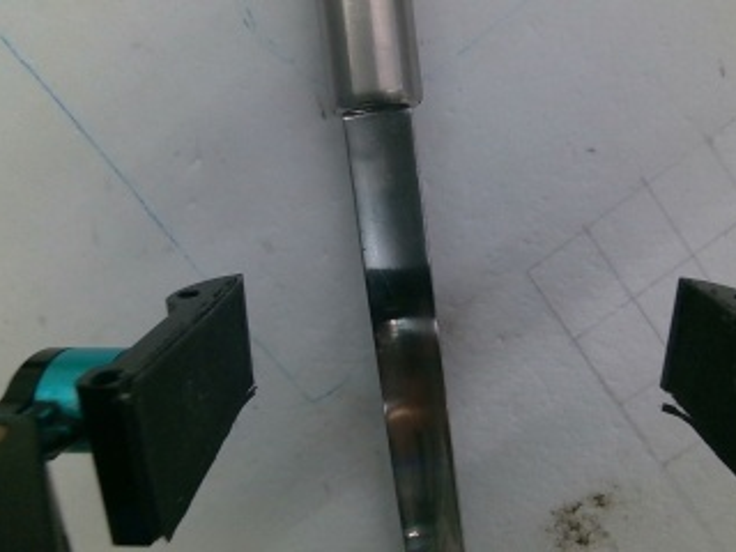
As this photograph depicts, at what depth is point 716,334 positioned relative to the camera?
0.08 meters

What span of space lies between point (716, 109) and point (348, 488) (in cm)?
14.9

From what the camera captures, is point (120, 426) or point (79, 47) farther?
point (79, 47)

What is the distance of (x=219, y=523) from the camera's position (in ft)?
0.52

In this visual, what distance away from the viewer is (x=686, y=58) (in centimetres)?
12.4

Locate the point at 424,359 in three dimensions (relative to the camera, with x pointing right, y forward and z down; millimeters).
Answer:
(15, 130, 22)

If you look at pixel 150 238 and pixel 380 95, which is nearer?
pixel 380 95

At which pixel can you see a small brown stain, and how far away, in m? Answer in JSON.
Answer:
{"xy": [578, 520], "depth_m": 0.147}

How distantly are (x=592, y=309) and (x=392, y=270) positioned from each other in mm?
59

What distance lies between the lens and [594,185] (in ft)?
0.43

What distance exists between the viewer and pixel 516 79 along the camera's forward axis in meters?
0.13

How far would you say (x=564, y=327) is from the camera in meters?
0.14

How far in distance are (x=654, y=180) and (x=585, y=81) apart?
0.107 feet

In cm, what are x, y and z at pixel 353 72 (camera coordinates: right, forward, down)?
(-0.3, 11.6, -4.7)

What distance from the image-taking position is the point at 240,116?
137mm

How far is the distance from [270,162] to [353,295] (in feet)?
0.14

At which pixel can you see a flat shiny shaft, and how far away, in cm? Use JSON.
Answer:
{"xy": [403, 346], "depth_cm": 13.0}

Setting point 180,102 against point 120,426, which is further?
point 180,102

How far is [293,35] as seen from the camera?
13.3 cm
